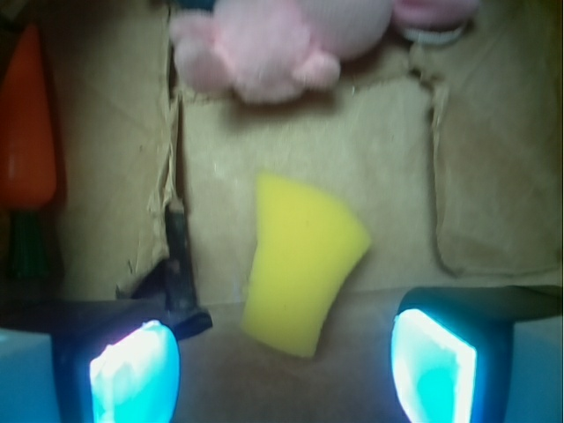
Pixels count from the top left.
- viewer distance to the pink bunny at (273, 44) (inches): 3.6
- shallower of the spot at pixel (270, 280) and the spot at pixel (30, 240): spot at pixel (270, 280)
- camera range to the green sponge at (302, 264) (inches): 3.8
